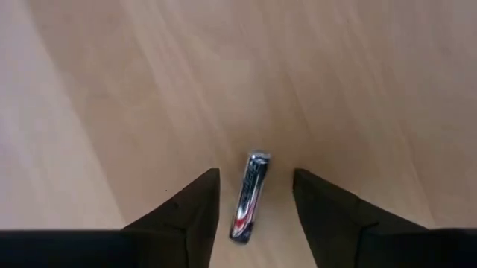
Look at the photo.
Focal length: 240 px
* **the battery camera depth:** 11cm.
